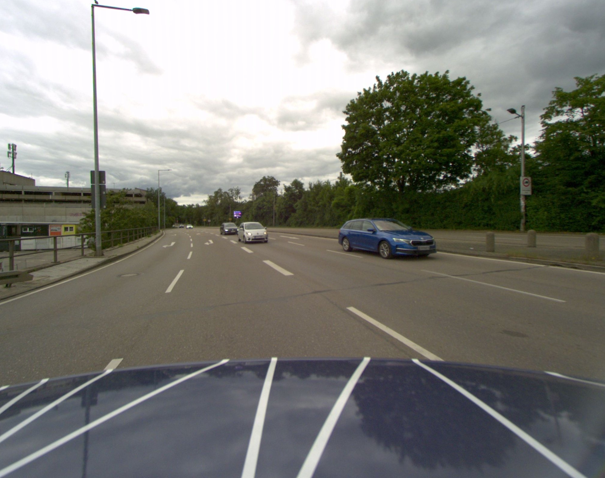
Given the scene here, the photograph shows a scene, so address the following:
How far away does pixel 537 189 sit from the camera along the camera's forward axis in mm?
20025

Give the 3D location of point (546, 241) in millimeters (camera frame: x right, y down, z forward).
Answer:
(12709, 46, 15971)

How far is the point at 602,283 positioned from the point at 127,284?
37.8 ft

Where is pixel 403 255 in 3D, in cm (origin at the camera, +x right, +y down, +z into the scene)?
(336, 53, 977)

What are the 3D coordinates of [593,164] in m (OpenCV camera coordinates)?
(16.31, -4.27, 17.09)

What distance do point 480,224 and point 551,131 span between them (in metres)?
7.37

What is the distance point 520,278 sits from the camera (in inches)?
293

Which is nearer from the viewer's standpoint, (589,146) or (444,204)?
(589,146)

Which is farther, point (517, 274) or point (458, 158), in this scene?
point (458, 158)

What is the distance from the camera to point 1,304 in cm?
545

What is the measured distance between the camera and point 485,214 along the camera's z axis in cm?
2241

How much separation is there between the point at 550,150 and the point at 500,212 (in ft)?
15.4

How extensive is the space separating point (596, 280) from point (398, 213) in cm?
2466

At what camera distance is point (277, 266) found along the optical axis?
9682mm

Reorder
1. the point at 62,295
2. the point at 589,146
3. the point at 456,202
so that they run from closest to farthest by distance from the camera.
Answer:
the point at 62,295, the point at 589,146, the point at 456,202

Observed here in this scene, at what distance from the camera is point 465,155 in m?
25.4

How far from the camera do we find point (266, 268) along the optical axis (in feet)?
30.7

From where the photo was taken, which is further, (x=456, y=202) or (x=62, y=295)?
(x=456, y=202)

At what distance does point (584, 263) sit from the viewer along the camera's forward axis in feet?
27.3

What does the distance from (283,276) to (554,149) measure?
21.9 meters

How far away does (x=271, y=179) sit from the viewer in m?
70.5

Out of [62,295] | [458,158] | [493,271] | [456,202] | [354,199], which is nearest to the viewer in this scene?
[62,295]

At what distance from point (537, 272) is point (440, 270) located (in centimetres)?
227
